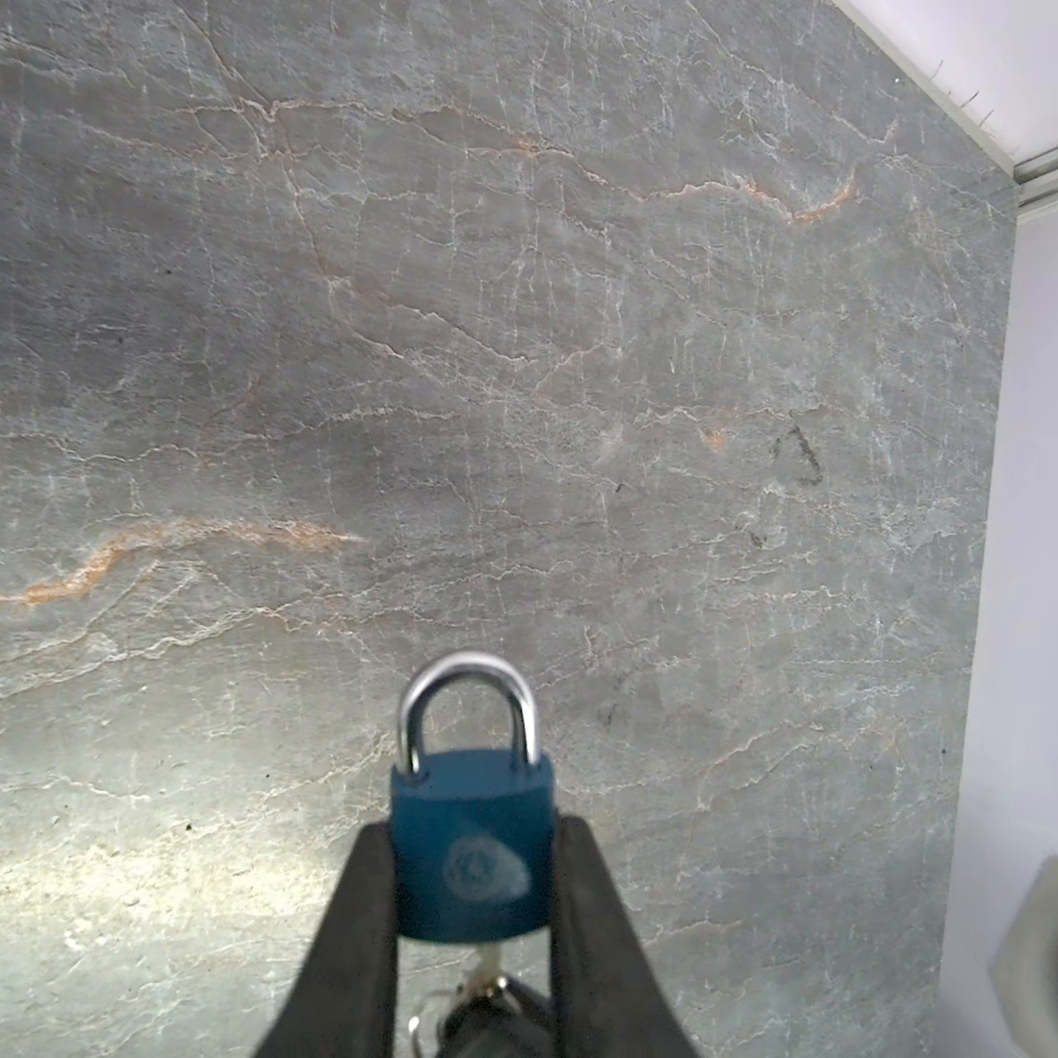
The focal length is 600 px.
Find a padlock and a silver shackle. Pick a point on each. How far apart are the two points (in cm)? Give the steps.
Padlock: pixel (469, 799), depth ≈ 8.4 cm
Silver shackle: pixel (516, 692), depth ≈ 8.6 cm
Offset in the image plane ≈ 1.5 cm
Depth offset = 8.6 - 8.4 = 0.2 cm
Straight-line distance = √(offset in the image plane² + depth offset²) = √(1.5² + 0.2²) = 1.5 cm
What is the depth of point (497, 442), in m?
0.288
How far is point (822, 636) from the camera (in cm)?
39.0
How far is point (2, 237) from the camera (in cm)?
20.6
